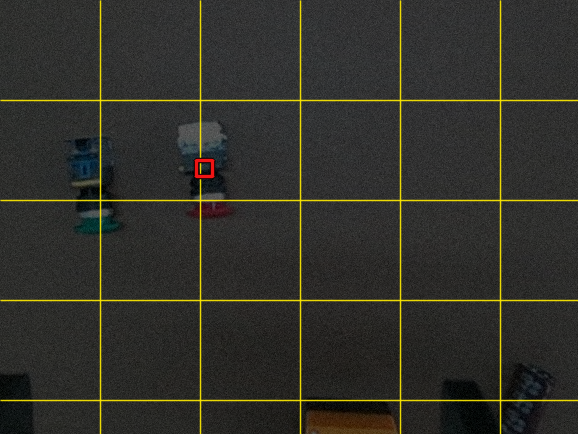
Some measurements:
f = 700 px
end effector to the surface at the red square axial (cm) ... 41.0
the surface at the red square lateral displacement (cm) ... left 5.5
